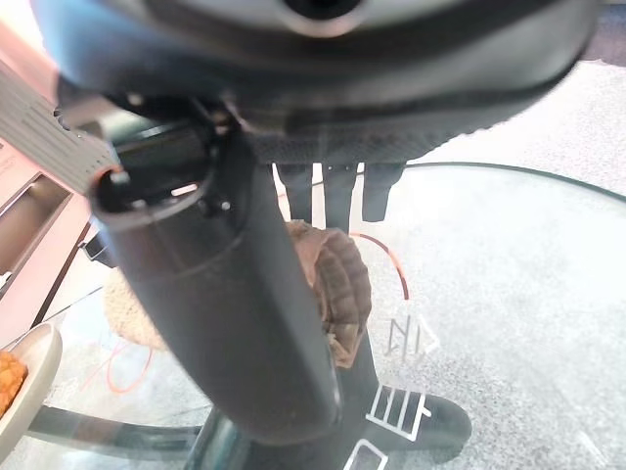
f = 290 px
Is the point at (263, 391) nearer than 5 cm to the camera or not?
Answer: no
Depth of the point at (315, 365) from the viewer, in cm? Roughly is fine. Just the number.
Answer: 7
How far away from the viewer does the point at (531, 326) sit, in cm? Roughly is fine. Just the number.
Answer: 44
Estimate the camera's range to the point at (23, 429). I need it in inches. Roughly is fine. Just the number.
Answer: 11
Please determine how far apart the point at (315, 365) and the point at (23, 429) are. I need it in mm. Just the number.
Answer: 396
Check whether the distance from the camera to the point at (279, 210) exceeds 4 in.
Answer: no
